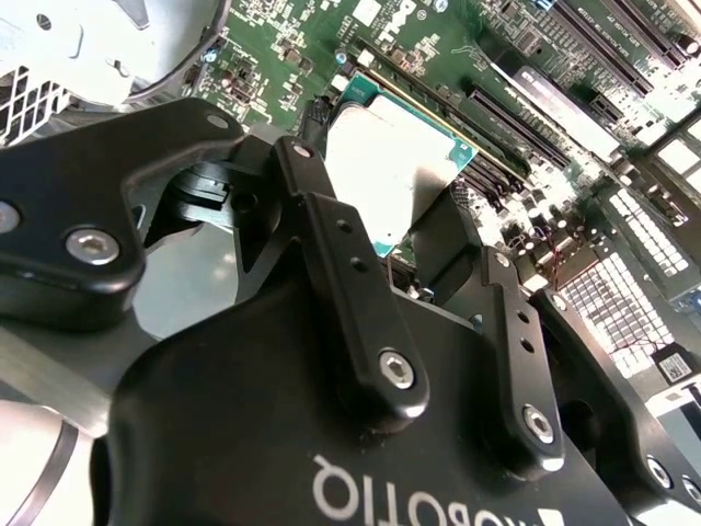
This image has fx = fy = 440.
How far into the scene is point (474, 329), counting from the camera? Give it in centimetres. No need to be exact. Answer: Depth: 11cm.
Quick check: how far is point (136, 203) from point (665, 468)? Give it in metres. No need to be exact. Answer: 0.12m
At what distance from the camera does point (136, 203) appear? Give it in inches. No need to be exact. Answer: Approximately 3in.
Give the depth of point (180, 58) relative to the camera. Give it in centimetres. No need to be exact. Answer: Its depth is about 27cm.
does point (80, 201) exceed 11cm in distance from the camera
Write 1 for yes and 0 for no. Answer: 0
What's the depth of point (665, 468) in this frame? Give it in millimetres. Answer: 93mm from the camera.
